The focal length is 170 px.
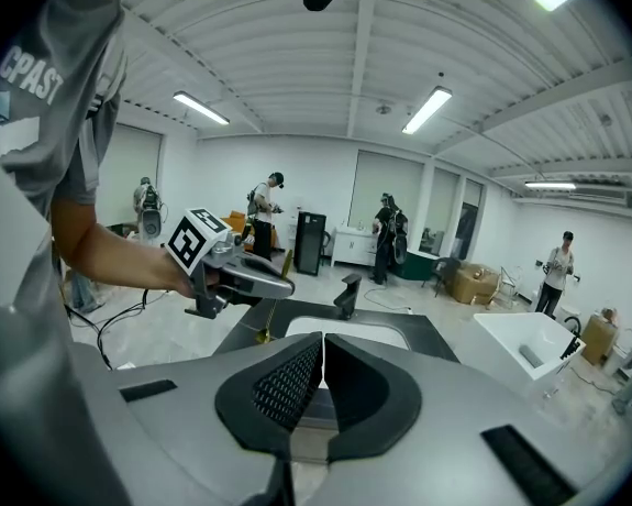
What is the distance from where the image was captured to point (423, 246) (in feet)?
11.866

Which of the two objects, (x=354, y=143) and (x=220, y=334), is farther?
(x=354, y=143)

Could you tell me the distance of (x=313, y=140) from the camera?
312.9cm

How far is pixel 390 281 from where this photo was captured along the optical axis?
2.957m

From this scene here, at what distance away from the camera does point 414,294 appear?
99.96 inches

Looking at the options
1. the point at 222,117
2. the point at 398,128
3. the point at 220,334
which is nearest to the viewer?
the point at 220,334

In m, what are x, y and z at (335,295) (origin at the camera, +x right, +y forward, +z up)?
(0.275, 2.288, -0.596)

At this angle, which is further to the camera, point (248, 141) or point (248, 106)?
point (248, 141)

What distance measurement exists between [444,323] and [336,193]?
9.910ft

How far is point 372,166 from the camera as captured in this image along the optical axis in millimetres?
3211

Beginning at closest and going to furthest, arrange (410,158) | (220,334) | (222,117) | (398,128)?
(220,334) → (222,117) → (398,128) → (410,158)

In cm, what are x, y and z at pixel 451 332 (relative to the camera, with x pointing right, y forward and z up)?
(167.4, 160.6, -100.5)

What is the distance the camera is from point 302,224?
104.37 inches

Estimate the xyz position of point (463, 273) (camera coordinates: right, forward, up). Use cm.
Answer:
(260.4, 234.8, -37.0)

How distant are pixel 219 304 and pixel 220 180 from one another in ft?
14.254

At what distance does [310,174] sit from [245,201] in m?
1.610

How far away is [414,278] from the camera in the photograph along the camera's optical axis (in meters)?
3.055

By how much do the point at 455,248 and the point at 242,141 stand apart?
5.895 metres

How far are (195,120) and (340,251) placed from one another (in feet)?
14.122

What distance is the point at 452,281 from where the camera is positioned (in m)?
2.563

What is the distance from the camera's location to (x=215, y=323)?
4.720ft

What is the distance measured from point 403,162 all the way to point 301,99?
2436mm

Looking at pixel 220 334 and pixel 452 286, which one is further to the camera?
pixel 452 286
